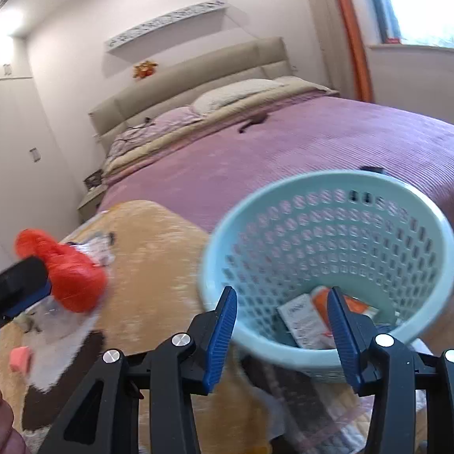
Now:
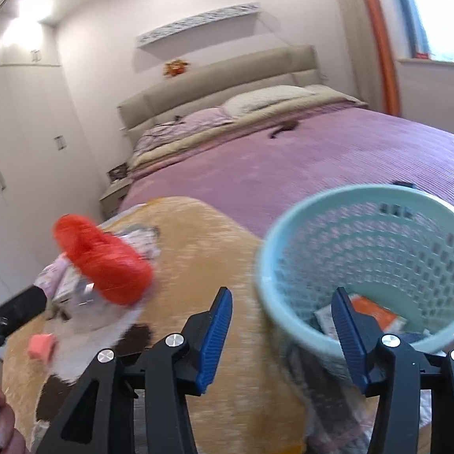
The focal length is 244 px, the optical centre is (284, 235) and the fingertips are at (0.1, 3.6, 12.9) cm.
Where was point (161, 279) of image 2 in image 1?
[114, 285]
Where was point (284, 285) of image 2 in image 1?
[237, 282]
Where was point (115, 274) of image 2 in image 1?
[69, 283]
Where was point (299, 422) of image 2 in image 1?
[255, 424]
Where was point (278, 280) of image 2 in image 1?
[227, 278]
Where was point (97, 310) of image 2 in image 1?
[62, 319]
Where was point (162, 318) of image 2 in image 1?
[112, 323]
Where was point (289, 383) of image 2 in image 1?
[242, 384]
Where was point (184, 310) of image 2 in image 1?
[131, 314]
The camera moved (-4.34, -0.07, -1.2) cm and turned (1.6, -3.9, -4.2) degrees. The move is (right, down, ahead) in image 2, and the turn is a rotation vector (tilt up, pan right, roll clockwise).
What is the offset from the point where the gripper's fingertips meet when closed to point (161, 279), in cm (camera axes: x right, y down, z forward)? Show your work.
Same point in image 1: (114, 285)
Lens distortion: too large to triangulate
Depth ≈ 25.4 cm
Right of the camera ≈ -14.2 cm
Down from the camera ≈ 5.1 cm
Offset = (right, down, depth) − fingertips = (-14.2, 5.1, 25.4) − (0.1, 3.6, 12.9) = (-14.3, 1.5, 12.5) cm
Would the fingertips close on that exact spot? no
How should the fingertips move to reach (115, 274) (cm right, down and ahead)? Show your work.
Same point in image 1: (69, 283)
Lens distortion: too large to triangulate
Depth ≈ 20.0 cm
Right of the camera ≈ -17.0 cm
Down from the camera ≈ 3.9 cm
Offset = (right, down, depth) − fingertips = (-17.0, 3.9, 20.0) − (0.1, 3.6, 12.9) = (-17.1, 0.3, 7.1) cm
Would the fingertips close on that exact spot? no
